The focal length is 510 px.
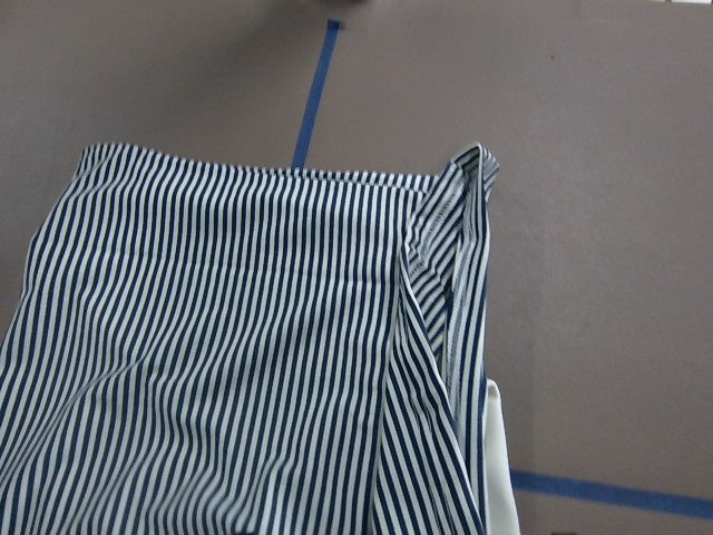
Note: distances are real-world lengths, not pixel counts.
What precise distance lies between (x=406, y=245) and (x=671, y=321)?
0.170 m

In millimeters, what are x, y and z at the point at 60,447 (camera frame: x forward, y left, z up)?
(298, 172, -105)

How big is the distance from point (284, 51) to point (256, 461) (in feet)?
1.084

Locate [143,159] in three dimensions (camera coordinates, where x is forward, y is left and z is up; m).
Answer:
(0.383, 0.160, 0.079)

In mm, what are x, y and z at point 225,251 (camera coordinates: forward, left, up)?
(352, 91, 10)

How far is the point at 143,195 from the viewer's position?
36.4 cm

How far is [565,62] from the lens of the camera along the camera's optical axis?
41.8 centimetres

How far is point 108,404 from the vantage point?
0.308 metres

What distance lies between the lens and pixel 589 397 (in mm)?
301

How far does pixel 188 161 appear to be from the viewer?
0.386 metres

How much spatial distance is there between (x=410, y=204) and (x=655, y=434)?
20.3 centimetres

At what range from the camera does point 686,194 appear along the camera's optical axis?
1.172 ft

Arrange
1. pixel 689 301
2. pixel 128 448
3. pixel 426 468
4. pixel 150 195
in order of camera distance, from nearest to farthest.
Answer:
pixel 426 468
pixel 128 448
pixel 689 301
pixel 150 195

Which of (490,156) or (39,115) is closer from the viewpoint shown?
(490,156)

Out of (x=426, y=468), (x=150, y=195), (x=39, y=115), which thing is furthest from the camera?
(x=39, y=115)

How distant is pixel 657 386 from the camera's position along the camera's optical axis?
30.1 cm

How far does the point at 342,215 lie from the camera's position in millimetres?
350

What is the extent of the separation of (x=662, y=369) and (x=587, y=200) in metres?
0.122

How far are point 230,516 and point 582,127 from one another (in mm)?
353

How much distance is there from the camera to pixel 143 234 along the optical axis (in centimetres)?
35.8

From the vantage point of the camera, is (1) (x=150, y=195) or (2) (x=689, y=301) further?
(1) (x=150, y=195)

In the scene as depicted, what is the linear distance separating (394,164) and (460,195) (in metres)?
0.061

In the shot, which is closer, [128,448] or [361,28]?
[128,448]
